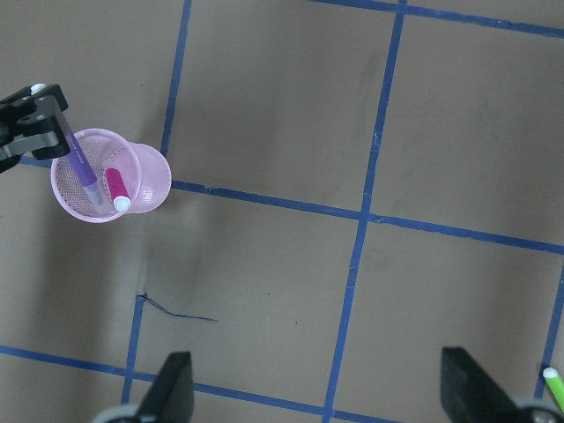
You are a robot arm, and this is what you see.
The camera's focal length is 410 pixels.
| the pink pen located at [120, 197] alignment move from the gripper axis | 0.163 m to the left, then 0.046 m up |
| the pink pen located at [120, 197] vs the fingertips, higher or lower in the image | higher |
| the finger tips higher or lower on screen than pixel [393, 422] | higher |
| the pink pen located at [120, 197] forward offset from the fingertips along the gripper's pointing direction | 0.223 m |
